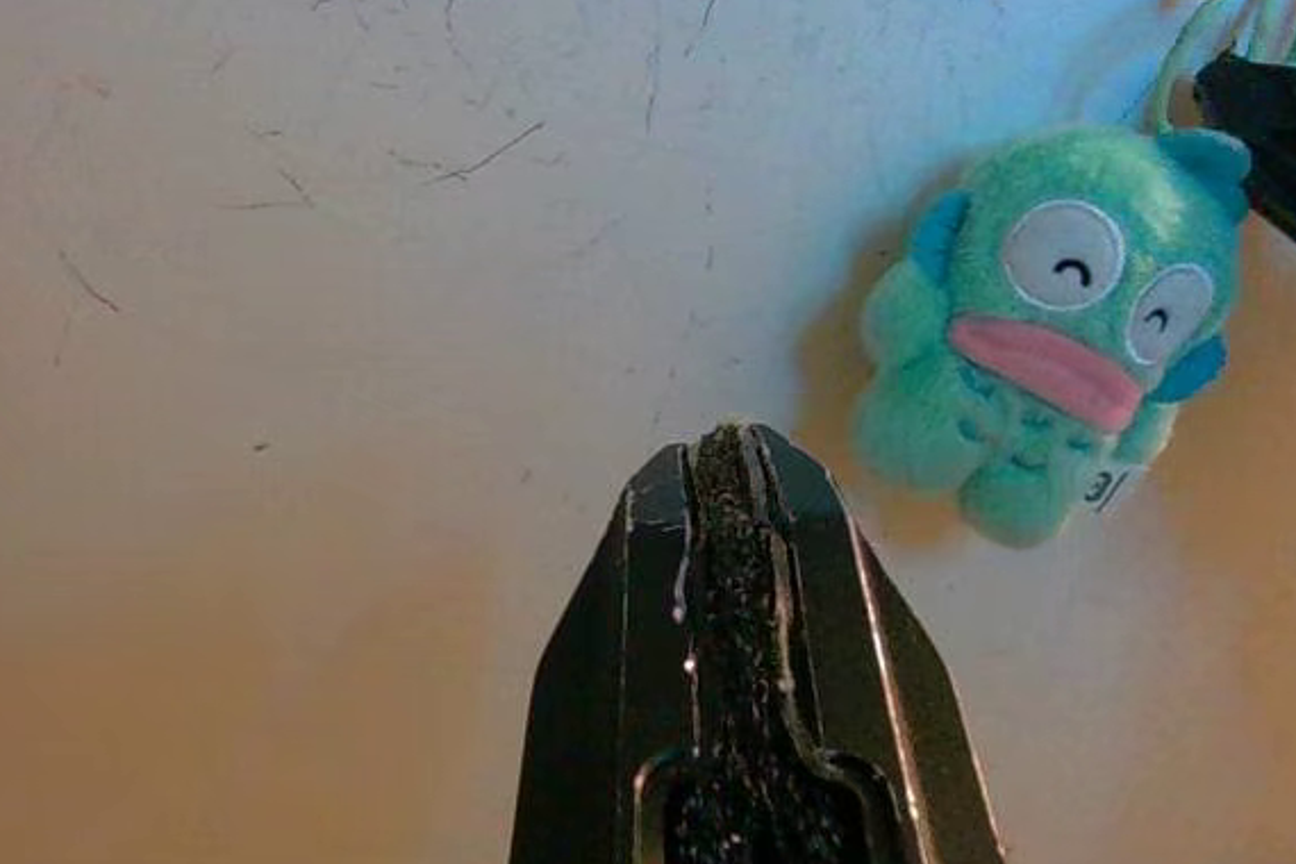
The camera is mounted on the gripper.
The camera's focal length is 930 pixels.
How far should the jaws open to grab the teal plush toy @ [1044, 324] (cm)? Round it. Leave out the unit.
7
